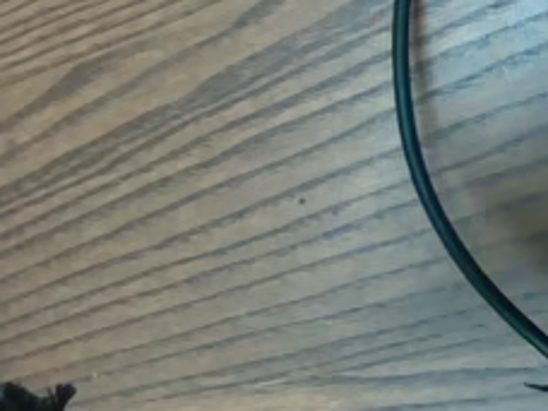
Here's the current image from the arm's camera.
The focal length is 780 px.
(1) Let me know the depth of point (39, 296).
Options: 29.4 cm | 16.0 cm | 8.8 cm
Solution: 29.4 cm
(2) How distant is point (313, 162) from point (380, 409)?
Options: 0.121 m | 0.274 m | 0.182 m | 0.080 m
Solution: 0.080 m
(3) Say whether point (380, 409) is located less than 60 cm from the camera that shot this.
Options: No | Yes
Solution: Yes
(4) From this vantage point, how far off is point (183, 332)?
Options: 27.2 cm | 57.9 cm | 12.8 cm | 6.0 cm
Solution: 27.2 cm
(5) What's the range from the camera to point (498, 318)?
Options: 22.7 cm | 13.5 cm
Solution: 22.7 cm
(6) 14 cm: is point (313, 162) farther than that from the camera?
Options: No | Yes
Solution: Yes
